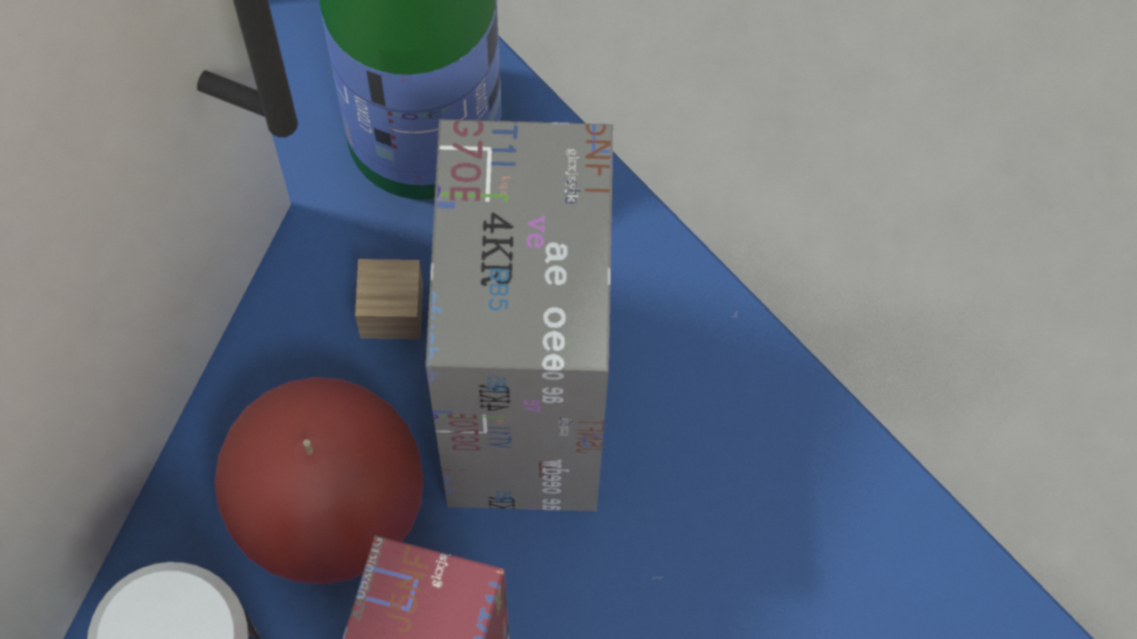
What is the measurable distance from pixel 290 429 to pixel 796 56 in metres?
1.018

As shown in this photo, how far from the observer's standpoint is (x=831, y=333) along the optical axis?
161.7 cm

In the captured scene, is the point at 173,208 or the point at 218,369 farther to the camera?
the point at 218,369

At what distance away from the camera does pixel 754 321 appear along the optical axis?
0.864 metres

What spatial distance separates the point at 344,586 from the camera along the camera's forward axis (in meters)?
0.820

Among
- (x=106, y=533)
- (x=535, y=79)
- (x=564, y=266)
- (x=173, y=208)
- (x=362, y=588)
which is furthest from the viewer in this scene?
(x=535, y=79)

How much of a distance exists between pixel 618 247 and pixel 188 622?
27.9cm

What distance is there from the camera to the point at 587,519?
831 millimetres

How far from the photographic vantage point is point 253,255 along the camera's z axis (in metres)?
0.855

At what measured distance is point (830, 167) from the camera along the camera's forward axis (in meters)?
1.670

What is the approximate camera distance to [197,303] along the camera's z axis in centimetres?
80.9

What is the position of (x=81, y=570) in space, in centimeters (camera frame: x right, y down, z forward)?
(-18.9, 9.7, 79.7)

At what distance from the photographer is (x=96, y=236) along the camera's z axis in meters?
0.680

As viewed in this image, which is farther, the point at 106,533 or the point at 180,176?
the point at 106,533

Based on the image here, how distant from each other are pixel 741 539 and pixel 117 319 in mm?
266

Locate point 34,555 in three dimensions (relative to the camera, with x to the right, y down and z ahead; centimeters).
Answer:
(-19.2, 8.5, 74.0)

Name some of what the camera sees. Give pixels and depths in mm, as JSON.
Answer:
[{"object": "box", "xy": [520, 311], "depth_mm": 686}]

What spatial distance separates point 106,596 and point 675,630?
23.8cm
